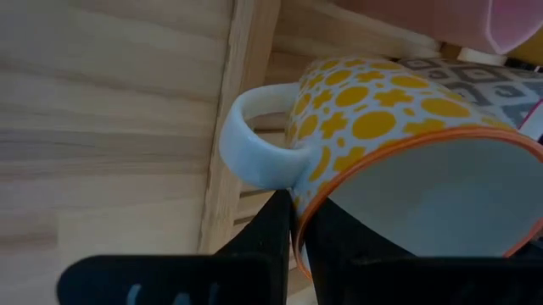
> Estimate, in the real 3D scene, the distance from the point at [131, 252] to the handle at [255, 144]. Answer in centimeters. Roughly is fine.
15 cm
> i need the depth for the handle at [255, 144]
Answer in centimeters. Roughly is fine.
9 cm, roughly.
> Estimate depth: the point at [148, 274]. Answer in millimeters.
I'd estimate 34 mm.
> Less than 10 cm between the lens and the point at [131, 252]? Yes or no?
No
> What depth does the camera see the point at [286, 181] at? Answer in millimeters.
Somewhere near 93 mm.
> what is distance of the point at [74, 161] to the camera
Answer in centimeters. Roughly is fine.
It's about 13 cm away.
